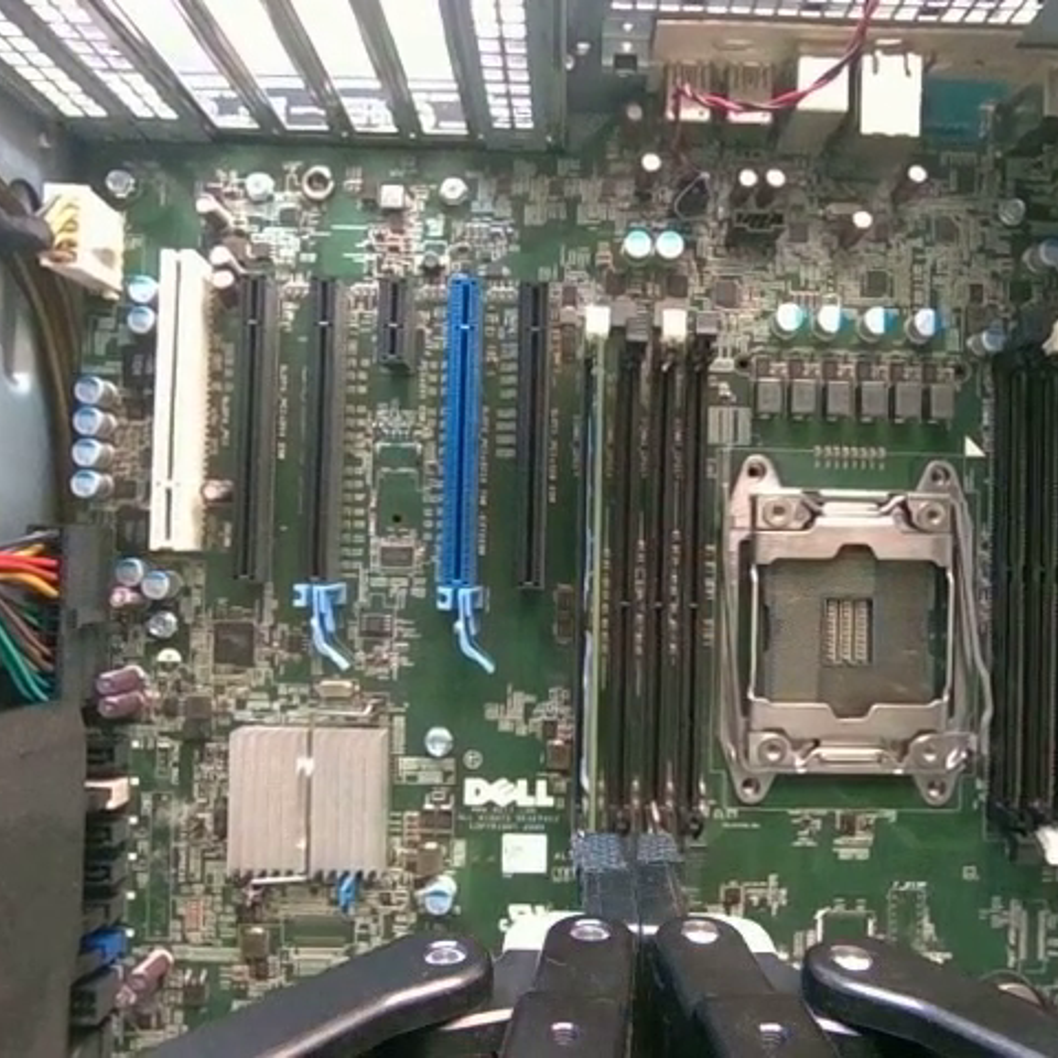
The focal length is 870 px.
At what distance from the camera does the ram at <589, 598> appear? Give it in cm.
About 25.7 centimeters from the camera.
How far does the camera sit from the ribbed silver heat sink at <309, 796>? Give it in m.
Close to 0.251 meters.
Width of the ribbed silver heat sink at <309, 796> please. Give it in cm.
4.5 centimeters wide.
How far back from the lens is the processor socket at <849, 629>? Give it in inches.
Somewhere near 10.2 inches.
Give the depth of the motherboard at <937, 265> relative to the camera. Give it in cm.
Roughly 26.6 centimeters.
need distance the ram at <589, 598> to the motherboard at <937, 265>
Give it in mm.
Estimated: 148 millimeters.
